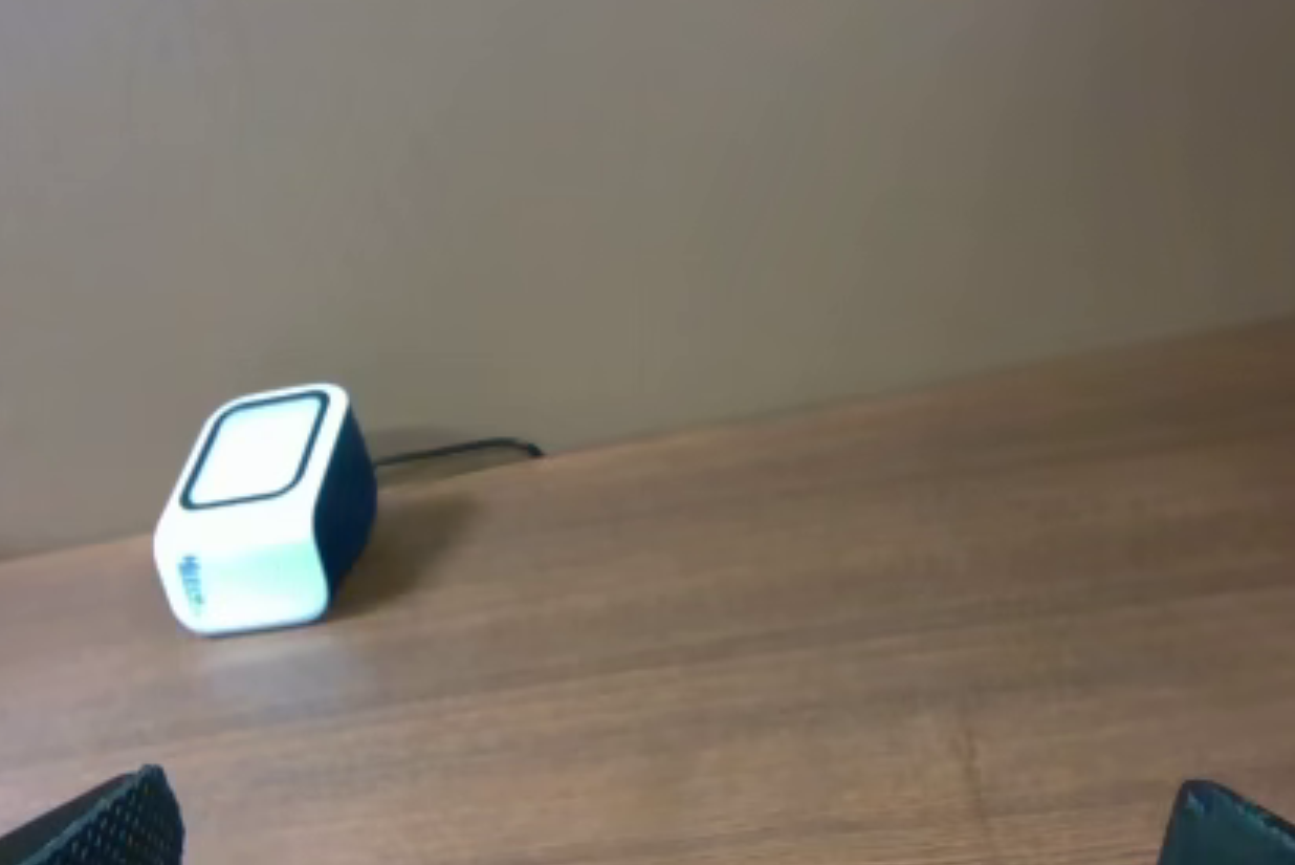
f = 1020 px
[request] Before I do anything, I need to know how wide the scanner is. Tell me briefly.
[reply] The scanner: about 4.3 in.
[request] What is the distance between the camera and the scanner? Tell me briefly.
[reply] 20.1 in from the camera.
